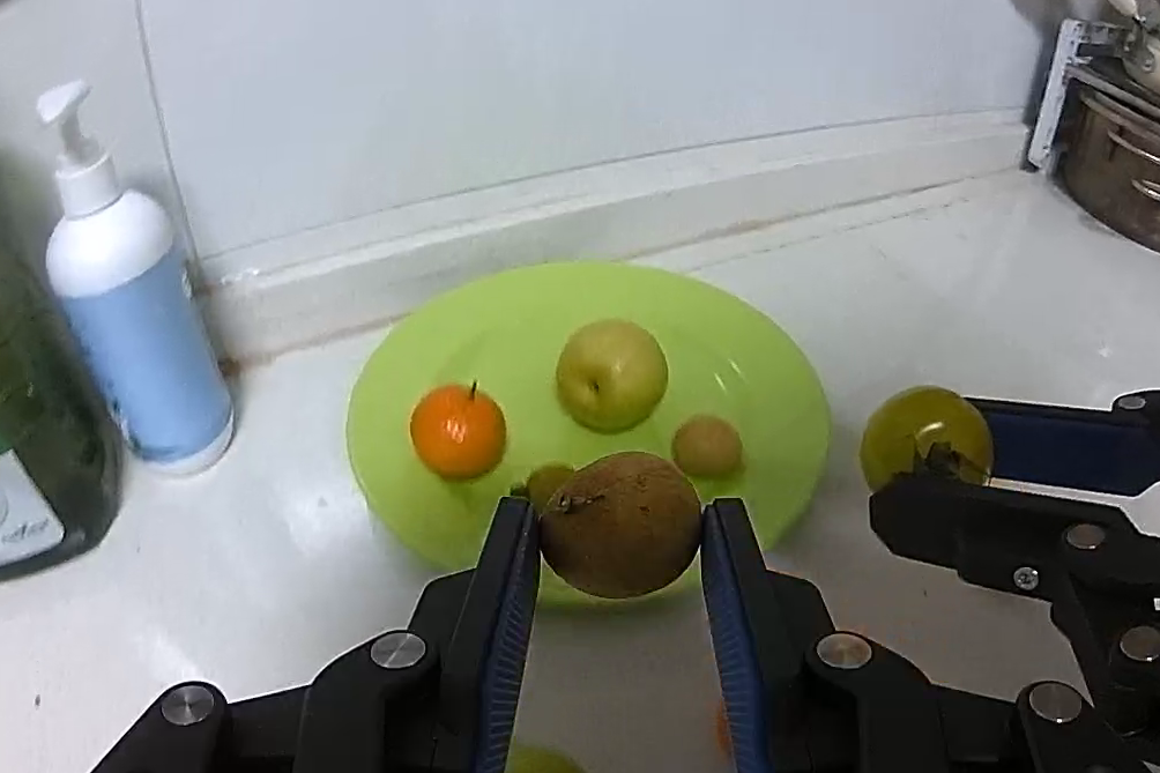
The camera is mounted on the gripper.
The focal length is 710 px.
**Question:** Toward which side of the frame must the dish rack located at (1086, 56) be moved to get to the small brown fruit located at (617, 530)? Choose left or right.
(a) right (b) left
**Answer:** (b)

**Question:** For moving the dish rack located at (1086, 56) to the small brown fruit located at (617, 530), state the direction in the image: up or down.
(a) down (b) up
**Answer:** (a)

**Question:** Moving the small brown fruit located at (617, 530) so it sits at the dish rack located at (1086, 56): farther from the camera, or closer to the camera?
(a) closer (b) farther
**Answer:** (b)

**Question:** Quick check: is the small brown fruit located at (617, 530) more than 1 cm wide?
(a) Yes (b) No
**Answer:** (a)

